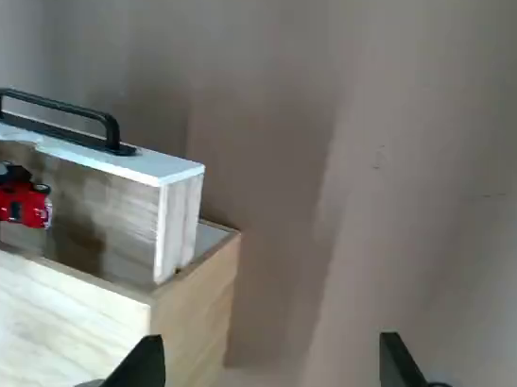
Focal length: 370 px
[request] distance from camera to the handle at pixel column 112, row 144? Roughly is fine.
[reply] About 37 cm.
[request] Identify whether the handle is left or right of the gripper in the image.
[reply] Left.
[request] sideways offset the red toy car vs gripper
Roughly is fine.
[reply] Left: 31 cm.
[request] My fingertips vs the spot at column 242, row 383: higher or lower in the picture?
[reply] Higher.
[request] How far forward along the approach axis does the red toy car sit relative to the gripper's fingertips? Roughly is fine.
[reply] About 26 cm.
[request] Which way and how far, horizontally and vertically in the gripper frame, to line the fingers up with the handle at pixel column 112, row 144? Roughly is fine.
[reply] Left: 18 cm and up: 9 cm.
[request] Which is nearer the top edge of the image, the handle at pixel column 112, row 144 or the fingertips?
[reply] The handle at pixel column 112, row 144.
